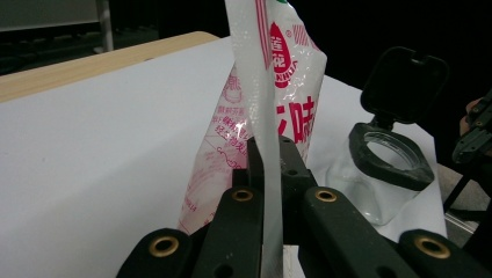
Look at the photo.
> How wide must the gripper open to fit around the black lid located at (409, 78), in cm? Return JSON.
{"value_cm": 7.1}
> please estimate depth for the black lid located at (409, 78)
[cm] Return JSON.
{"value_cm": 26.4}
